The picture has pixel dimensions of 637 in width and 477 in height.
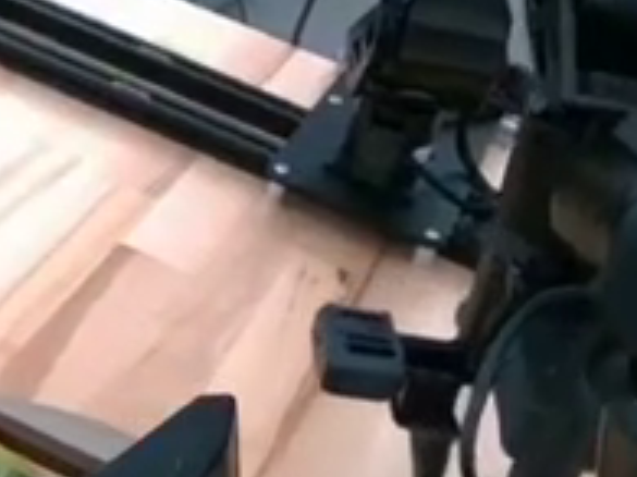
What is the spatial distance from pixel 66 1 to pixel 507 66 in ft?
1.180

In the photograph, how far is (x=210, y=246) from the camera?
0.657 metres

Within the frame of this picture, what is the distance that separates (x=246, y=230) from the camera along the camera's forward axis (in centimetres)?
67.7

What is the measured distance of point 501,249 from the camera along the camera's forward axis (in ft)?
1.459

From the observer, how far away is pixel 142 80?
2.493 ft

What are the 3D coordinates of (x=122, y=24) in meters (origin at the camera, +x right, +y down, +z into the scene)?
(-0.151, -0.165, 0.822)

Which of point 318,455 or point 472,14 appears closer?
point 318,455

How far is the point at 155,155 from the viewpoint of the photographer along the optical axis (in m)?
0.714

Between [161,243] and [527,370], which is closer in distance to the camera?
[527,370]

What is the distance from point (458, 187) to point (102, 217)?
0.771 ft

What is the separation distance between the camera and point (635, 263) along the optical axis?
34.9 centimetres

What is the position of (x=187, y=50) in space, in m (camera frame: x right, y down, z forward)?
(-0.100, -0.144, 0.818)

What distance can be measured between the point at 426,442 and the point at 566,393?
0.313ft

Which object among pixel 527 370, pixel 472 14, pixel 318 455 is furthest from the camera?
pixel 472 14

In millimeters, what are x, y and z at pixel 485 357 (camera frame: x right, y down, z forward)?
(68, 49, 429)

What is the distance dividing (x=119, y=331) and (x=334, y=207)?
0.182m

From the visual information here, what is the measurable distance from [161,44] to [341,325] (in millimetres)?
421

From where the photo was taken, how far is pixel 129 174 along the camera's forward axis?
0.691m

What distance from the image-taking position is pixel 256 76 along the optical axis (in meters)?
0.815

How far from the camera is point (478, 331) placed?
45.5 cm

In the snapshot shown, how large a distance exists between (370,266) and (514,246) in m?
0.250

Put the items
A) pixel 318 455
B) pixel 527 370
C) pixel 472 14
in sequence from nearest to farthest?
pixel 527 370
pixel 318 455
pixel 472 14
